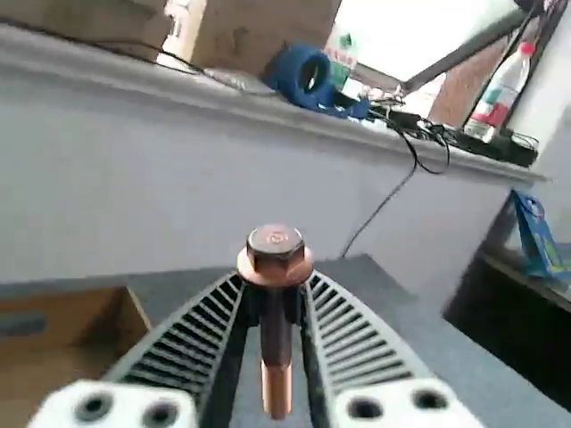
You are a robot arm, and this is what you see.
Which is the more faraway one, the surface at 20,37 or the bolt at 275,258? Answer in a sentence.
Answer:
I think the surface at 20,37.
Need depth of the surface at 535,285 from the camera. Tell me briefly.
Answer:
121.9 centimeters, roughly.
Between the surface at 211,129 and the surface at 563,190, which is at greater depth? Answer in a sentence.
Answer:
The surface at 563,190 is further away.
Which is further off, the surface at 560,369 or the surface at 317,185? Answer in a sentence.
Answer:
The more distant is the surface at 560,369.
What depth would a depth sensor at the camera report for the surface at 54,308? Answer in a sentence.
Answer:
It's about 40.9 centimeters away.
